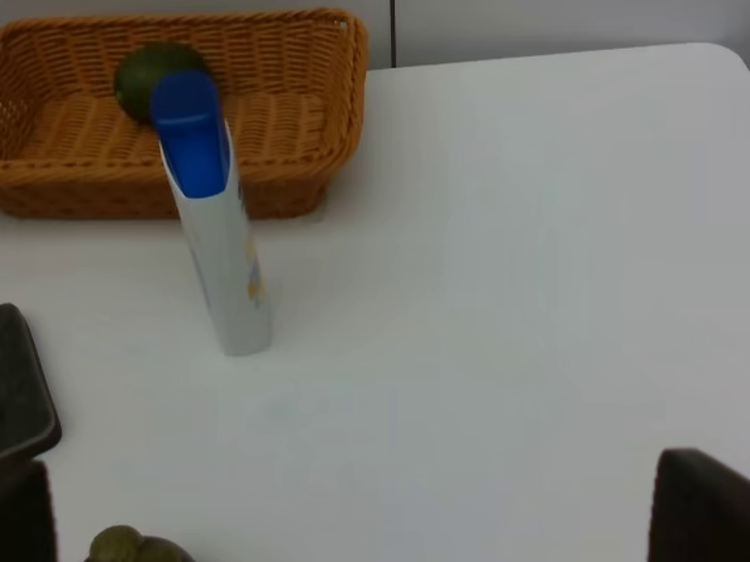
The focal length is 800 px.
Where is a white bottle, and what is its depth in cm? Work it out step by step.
Location: (195, 142)
Endpoints: (181, 221), (243, 205)
Size in the image = sqrt((243 - 181)^2 + (221 - 205)^2) = 64 px
Real size ≈ 3.1 cm
Depth = focal length * real size / size in the image = 800 * 3.1 / 64 = 38.8 cm
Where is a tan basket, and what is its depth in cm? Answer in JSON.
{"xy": [32, 133], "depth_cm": 62.9}
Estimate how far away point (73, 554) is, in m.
0.395
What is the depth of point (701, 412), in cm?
42.4
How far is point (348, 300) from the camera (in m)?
0.493
